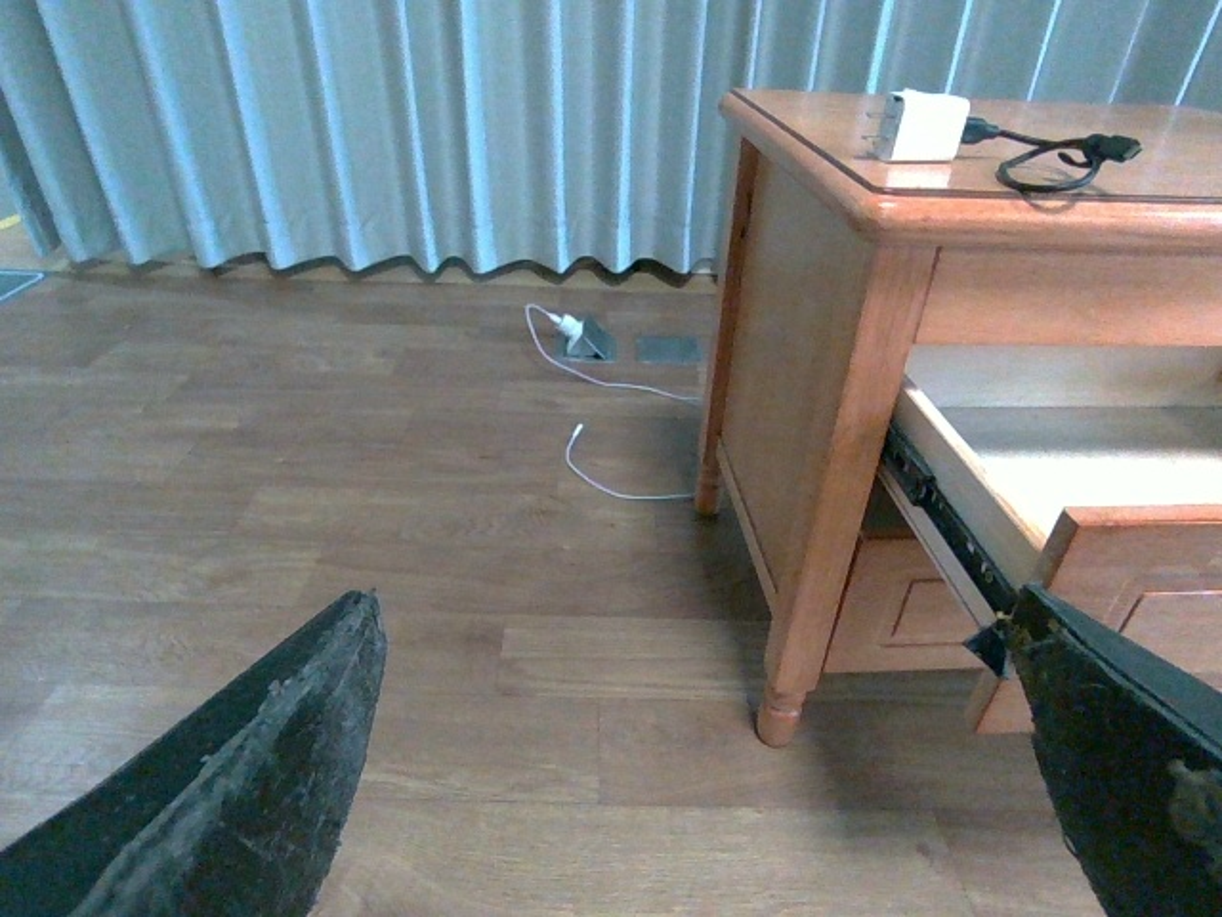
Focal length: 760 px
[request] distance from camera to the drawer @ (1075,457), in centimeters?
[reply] 56.6 cm
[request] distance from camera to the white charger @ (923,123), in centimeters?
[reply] 44.8 cm
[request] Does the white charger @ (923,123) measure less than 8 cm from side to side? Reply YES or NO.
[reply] YES
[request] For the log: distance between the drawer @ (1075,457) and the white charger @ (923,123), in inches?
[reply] 11.1 in
